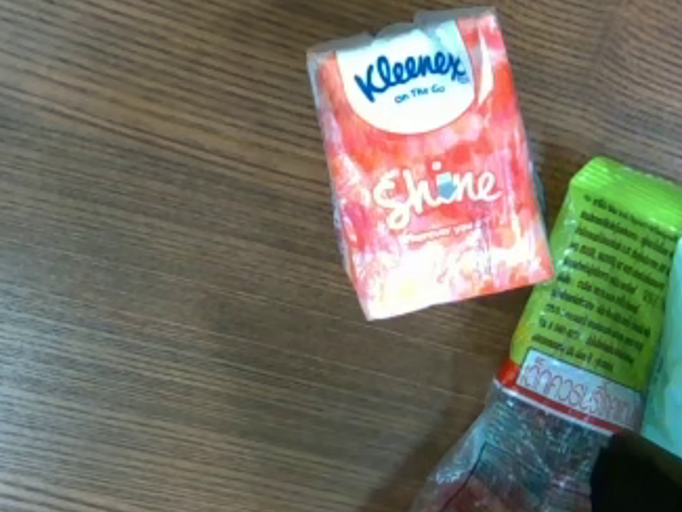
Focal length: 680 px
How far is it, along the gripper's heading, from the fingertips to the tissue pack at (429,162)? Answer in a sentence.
Looking down the gripper's axis, the fingertips are behind the tissue pack at (429,162) by 3.7 inches.
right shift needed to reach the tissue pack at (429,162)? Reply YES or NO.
YES
